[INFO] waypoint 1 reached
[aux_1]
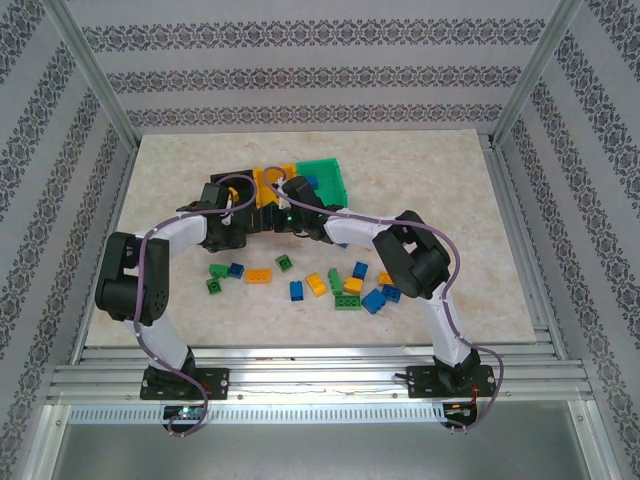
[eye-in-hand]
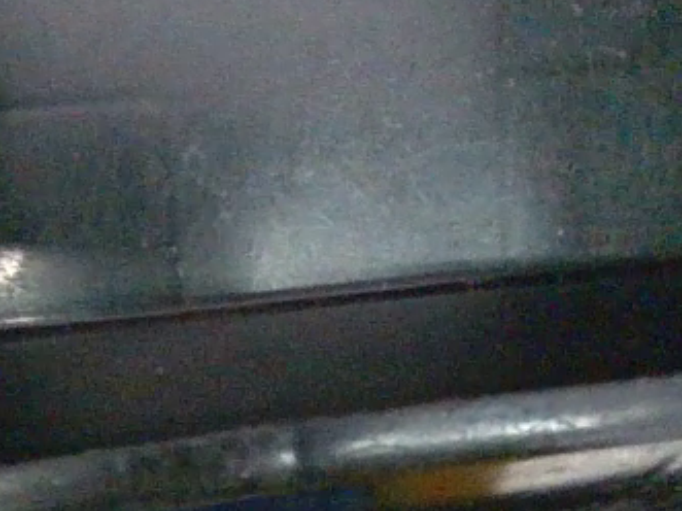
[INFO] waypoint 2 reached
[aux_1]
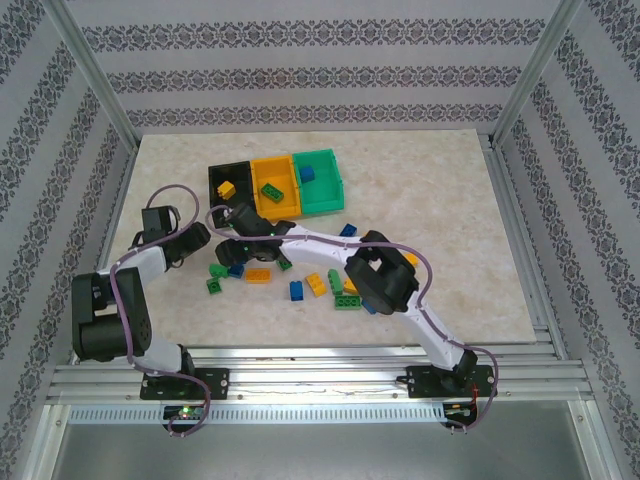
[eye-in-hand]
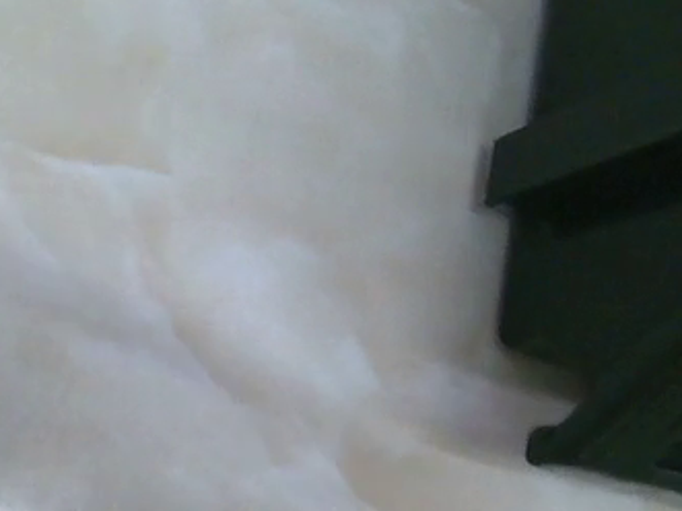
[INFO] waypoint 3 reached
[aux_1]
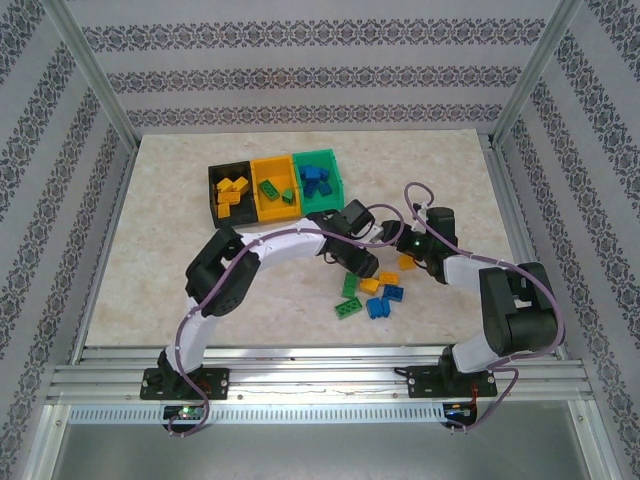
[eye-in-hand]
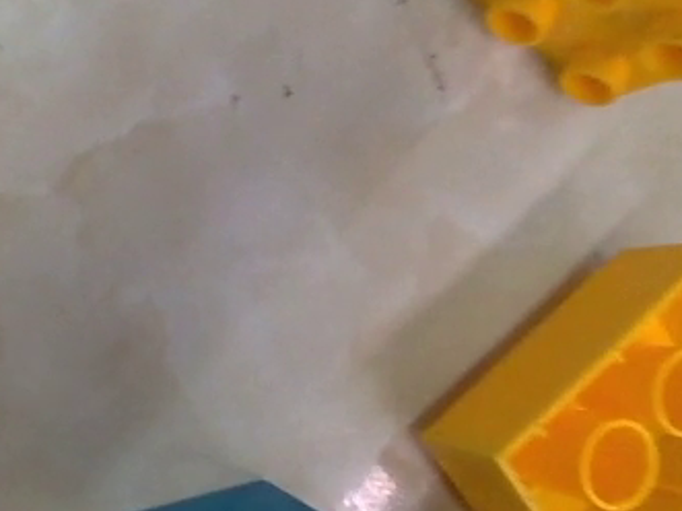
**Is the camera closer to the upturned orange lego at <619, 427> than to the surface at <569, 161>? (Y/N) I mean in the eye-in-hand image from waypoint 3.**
Y

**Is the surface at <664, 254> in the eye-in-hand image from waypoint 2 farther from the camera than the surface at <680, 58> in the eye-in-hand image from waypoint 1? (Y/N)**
Y

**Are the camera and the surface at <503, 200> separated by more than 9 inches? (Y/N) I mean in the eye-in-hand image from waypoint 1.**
N

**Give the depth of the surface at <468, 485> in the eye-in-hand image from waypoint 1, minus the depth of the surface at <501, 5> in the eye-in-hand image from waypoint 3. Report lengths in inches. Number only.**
-2.7

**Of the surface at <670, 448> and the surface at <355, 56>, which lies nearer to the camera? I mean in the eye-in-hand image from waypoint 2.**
surface at <670, 448>

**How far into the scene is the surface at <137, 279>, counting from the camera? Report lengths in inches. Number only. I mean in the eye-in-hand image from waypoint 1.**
3.8

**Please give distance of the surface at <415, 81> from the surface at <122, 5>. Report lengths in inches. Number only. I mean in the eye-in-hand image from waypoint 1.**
1.4

